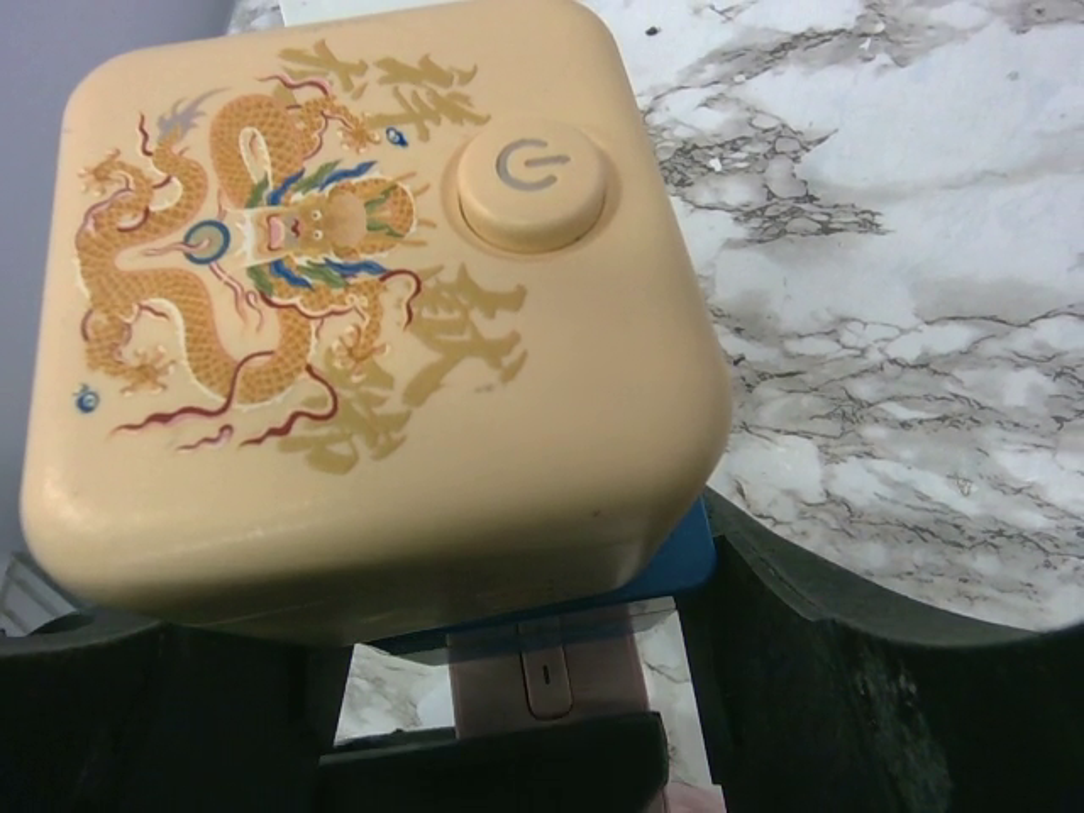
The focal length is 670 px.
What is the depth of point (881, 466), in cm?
28.8
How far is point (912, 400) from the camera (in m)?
0.286
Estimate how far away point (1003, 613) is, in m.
0.260
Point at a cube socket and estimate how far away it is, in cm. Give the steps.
Pixel: (363, 288)
Opposite edges: (35, 377), (695, 280)
Size in the image = √((695 - 35)² + (377 - 280)²) = 667 px
Physical size ≈ 5.6 cm
Depth = focal length · physical size / size in the image = 670 · 5.6 / 667 = 5.6 cm
